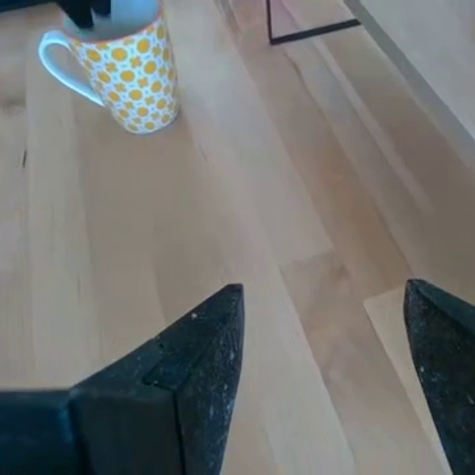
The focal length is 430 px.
[request] where's the handle at <56, 37> from the tool tip, lateral vertical and depth
Answer in centimetres.
[reply] left by 19.2 / up by 8.6 / forward by 28.5
[request] How far away along the pointing direction is the cup at <123, 52> from the gripper fingertips (centimetres)?
[reply] 27.3
[request] What is the vertical displacement of the cup at <123, 52> from the gripper axis in the gripper's own frame (centimetres)?
[reply] up by 7.4
[request] Sideways, where's the cup at <123, 52> compared to the fingertips (centimetres)?
[reply] left by 13.4
